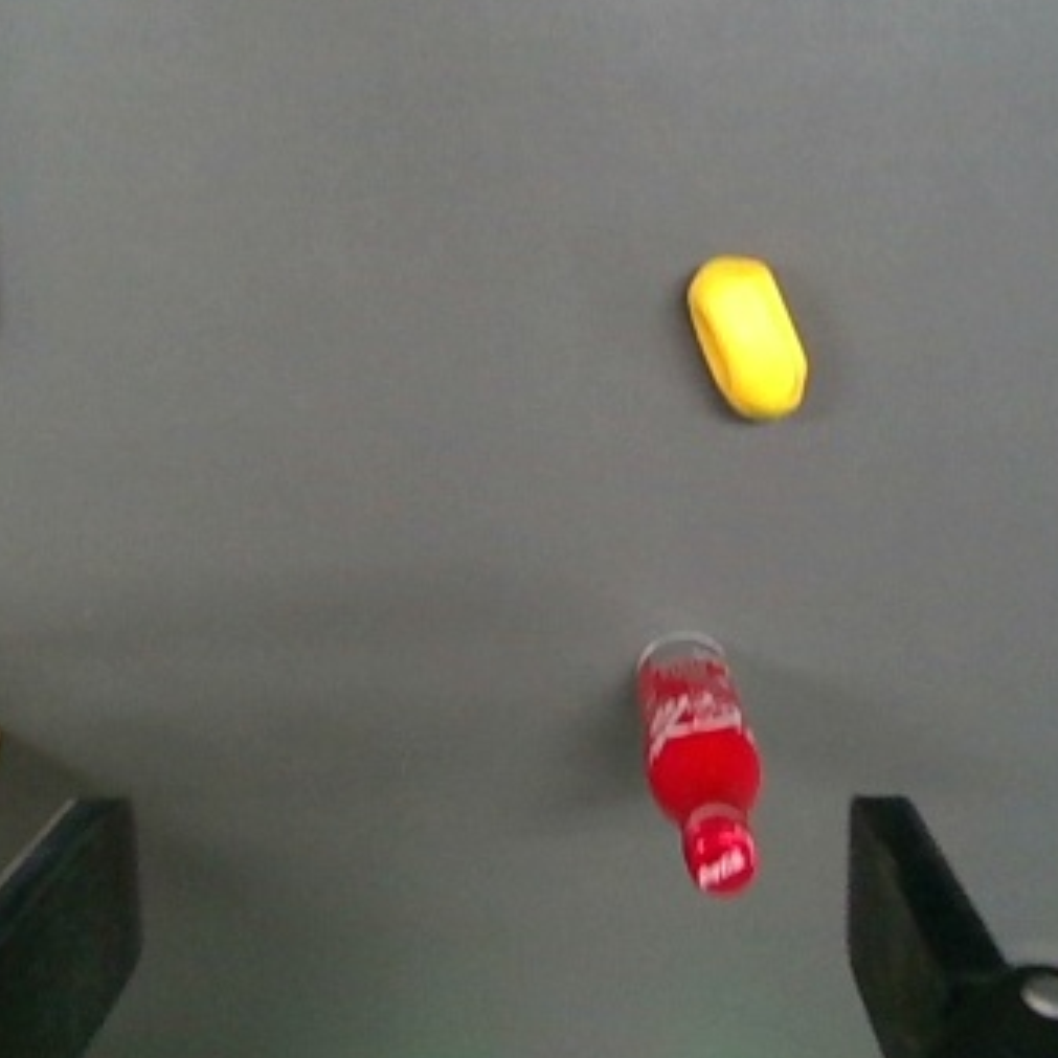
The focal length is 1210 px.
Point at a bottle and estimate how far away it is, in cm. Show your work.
Location: (704, 767)
Edge pixels: (648, 781), (755, 745)
Apparent size = √((755 − 648)² + (781 − 745)²) = 113 px
Physical size ≈ 5.0 cm
Distance = focal length × physical size / apparent size = 1210 × 5.0 / 113 = 53.5 cm
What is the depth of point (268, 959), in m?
0.685
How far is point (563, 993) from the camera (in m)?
0.689
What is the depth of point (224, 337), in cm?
62.4
